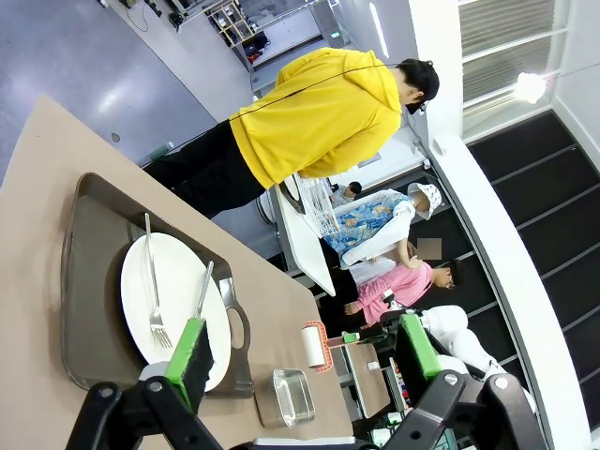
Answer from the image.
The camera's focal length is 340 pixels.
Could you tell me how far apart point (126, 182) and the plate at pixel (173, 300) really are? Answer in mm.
Around 211 mm
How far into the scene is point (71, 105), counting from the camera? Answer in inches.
Around 58.2 in
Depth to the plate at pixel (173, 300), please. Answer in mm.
Around 505 mm
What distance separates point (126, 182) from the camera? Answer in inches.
Around 20.3 in
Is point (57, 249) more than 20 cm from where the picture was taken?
Yes
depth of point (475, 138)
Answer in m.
Around 3.837 m
